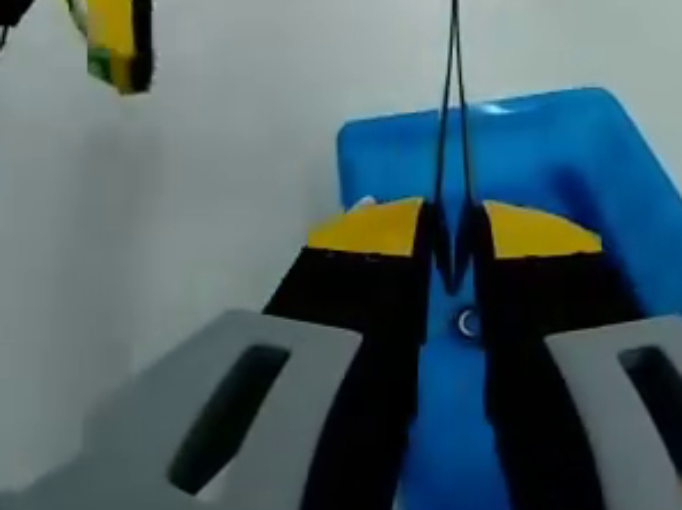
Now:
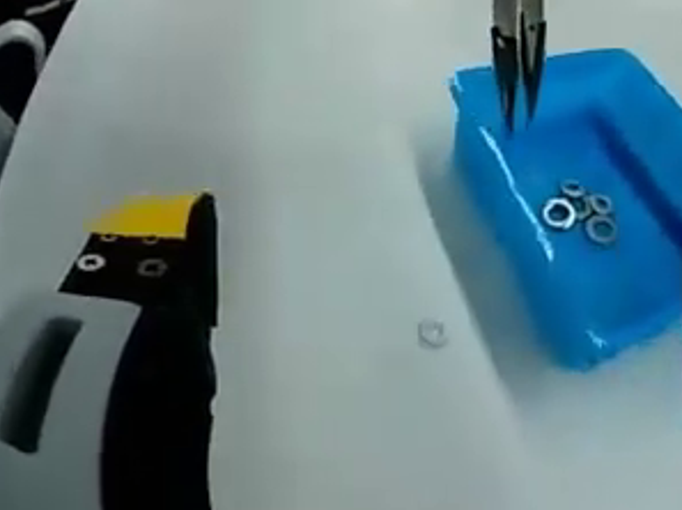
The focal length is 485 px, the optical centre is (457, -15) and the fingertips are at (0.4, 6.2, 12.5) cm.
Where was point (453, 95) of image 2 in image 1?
[338, 148]
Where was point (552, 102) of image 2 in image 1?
[503, 157]
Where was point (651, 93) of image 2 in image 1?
[630, 142]
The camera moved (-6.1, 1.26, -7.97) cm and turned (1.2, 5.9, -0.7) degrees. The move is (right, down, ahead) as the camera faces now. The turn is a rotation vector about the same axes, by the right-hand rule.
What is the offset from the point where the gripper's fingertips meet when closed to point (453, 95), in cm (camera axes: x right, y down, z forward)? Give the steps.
In image 1: (338, 148)
Lens distortion: small
Corrected for the turn = (338, 148) rotated by (-1.2, -5.9, 0.7) degrees = (280, 163)
Disparity in x = 280 - 453 = -173 px
Pixels from centre = 280 - 457 = -177 px
Depth = (focal length × move right - pixels from centre × move ahead) / disparity = (485 × (-6.1) - (-177) × (-7.97)) / (-173) = (-2958.5 - 1410.69) / (-173) = -4369.19 / (-173) = 25.3 cm
Right of the camera ≈ -0.2 cm
Down from the camera ≈ 5.9 cm
From the fingertips = (right, down, depth) - fingertips = (-0.2, 5.9, 25.3) - (0.4, 6.2, 12.5) = (-0.6, -0.3, 12.8) cm
Would closing now pinch that exact spot? no
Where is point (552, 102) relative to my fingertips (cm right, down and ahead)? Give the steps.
In image 1: (503, 157)
Lens distortion: small
Corrected for the turn = (503, 157) rotated by (-1.2, -5.9, 0.7) degrees = (451, 168)
Disparity in x = 451 - 552 = -101 px
Pixels from centre = 451 - 457 = -6 px
Depth = (focal length × move right - pixels from centre × move ahead) / disparity = (485 × (-6.1) - (-6) × (-7.97)) / (-101) = (-2958.5 - 47.82) / (-101) = -3006.32 / (-101) = 29.8 cm
Right of the camera ≈ 6.0 cm
Down from the camera ≈ 7.4 cm
From the fingertips = (right, down, depth) - fingertips = (6.0, 7.4, 29.8) - (0.4, 6.2, 12.5) = (5.6, 1.2, 17.3) cm
Would closing now pinch that exact spot? no
